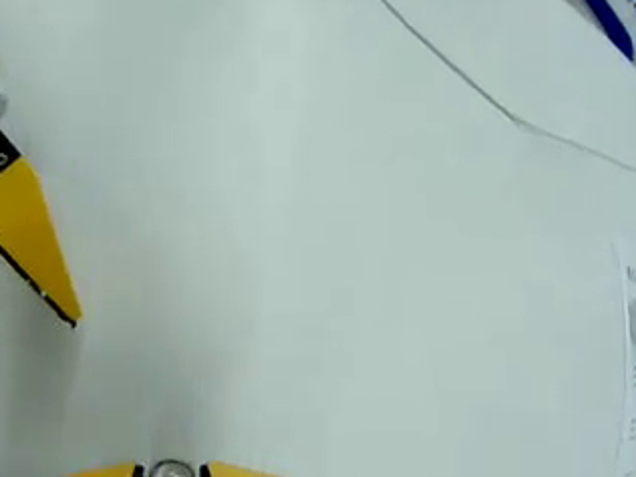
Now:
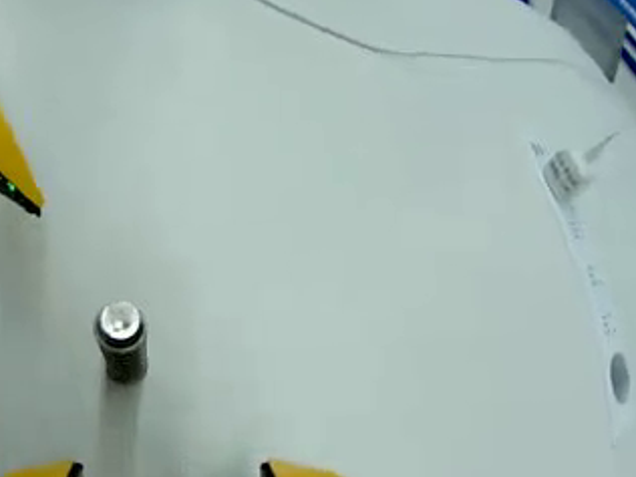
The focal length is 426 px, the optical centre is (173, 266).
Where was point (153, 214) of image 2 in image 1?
[222, 297]
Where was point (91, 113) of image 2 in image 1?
[172, 133]
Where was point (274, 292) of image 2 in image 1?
[331, 421]
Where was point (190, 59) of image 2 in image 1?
[305, 80]
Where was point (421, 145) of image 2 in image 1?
[528, 255]
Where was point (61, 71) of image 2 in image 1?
[145, 61]
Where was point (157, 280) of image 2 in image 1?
[208, 384]
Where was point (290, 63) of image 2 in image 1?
[417, 113]
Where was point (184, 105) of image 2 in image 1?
[287, 147]
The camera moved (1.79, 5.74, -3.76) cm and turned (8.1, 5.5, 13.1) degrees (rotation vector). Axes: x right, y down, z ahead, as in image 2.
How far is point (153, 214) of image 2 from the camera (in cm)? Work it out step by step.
In image 1: (222, 297)
Lens distortion: small
With the camera's turn undone = (222, 297) rotated by (-8.1, -5.5, -13.1) degrees = (194, 350)
Disparity in y = 350 - 214 = 136 px
Pixels from centre = 350 - 266 = 84 px
Depth = (focal length * move down - pixels from centre * move ahead) / disparity = (426 * 5.74 - 84 * (-3.76)) / 136 = (2445.24 - (-315.84)) / 136 = 2761.08 / 136 = 20.3 cm
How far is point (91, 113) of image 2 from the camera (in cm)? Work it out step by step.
In image 1: (172, 133)
Lens distortion: too large to triangulate
Depth: about 23.1 cm
